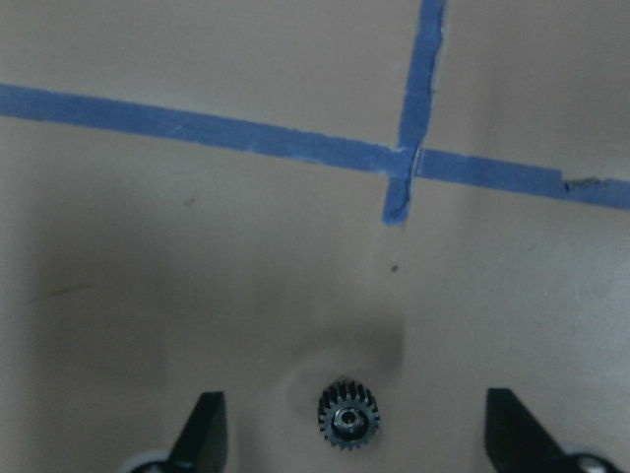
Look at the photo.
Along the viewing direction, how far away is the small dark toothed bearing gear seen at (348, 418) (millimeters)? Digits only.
166
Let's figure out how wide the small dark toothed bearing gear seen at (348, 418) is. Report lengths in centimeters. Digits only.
2.2
